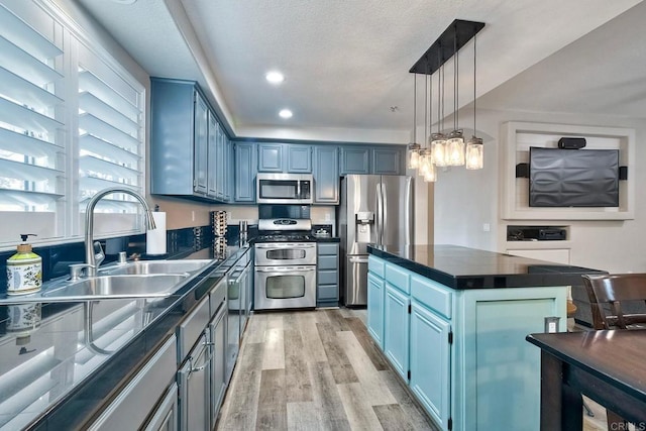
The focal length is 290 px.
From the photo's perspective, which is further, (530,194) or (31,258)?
(530,194)

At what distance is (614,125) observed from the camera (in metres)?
4.09

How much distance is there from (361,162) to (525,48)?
2394 millimetres

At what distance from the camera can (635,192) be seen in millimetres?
4066

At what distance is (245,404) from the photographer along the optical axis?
1.90 m

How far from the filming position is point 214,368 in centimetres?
155

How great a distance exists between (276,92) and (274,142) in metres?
1.25

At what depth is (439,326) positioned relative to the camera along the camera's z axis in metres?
1.52

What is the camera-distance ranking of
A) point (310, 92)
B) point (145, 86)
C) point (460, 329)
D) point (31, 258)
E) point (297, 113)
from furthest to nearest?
point (297, 113), point (310, 92), point (145, 86), point (460, 329), point (31, 258)

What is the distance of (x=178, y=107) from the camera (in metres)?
2.23

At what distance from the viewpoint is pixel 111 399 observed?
1.99 feet

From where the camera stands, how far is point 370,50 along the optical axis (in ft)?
7.08

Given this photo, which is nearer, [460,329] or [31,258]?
[31,258]

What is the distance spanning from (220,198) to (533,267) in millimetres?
2870

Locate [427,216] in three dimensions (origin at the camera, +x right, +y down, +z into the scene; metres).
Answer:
(1.58, 0.02, 4.39)

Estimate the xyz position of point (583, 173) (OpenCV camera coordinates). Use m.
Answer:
(3.50, -0.57, 3.90)

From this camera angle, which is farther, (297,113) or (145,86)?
(297,113)

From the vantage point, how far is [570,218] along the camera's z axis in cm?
388

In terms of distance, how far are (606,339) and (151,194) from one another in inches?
102

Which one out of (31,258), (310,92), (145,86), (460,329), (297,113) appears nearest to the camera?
(31,258)

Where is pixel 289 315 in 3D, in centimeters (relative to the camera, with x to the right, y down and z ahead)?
(-42, 124, 362)

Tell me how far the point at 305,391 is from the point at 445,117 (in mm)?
3431

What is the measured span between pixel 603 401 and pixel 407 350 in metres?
1.22
